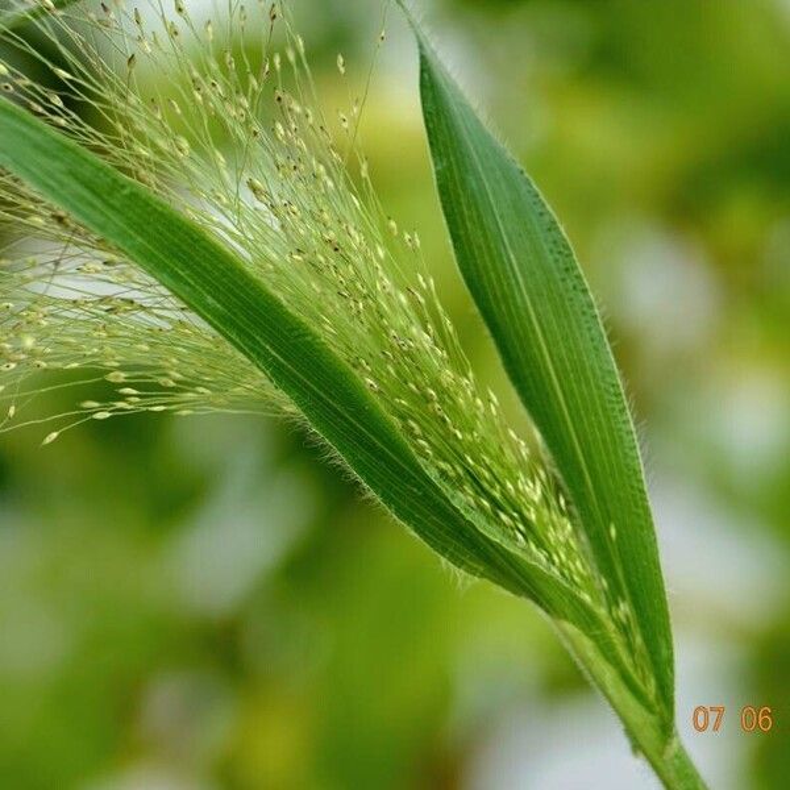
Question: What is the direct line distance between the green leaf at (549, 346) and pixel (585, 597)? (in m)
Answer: Around 0.040 meters.

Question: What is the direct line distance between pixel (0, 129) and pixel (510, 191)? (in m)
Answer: Around 0.085 meters.

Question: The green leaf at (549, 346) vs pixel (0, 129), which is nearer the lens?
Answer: Pixel (0, 129).

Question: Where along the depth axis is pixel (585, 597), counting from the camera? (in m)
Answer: Around 0.299 meters.

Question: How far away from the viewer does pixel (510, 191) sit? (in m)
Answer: Around 0.310 meters.

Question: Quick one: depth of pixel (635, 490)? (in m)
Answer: Around 0.304 meters.

